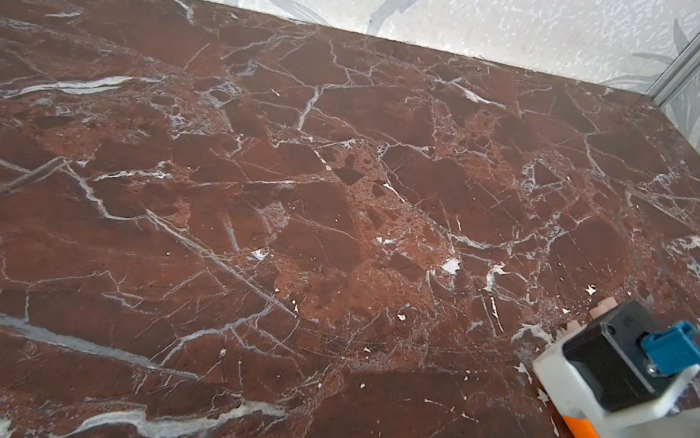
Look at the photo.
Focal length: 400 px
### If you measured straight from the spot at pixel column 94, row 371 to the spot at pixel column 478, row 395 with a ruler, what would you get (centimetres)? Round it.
~26 centimetres

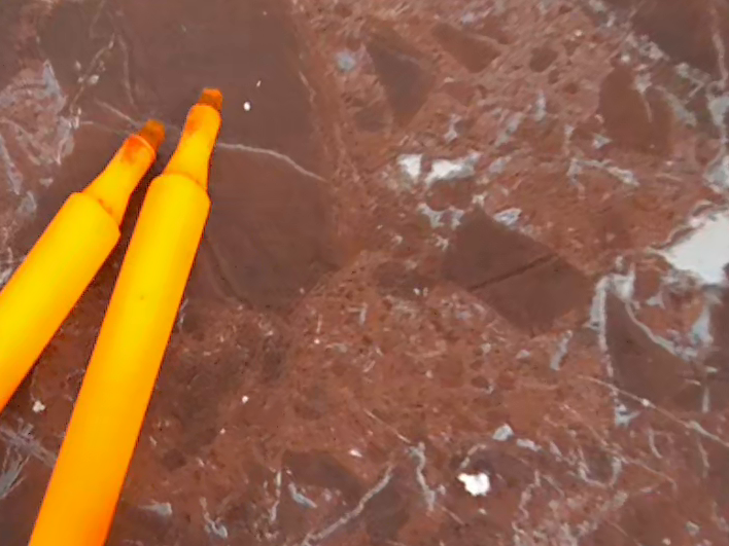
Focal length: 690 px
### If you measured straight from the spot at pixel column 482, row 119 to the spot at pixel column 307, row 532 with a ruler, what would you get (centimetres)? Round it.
~11 centimetres

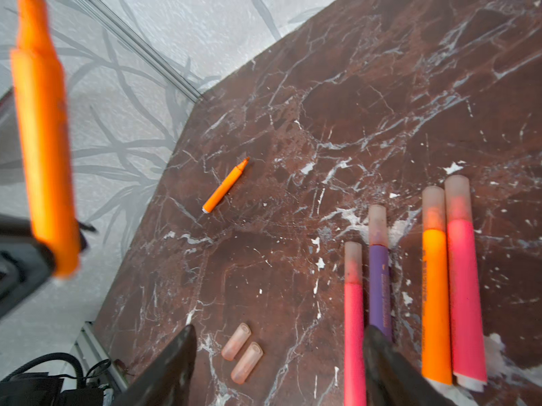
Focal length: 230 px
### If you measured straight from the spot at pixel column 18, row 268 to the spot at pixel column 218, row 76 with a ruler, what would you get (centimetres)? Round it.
~77 centimetres

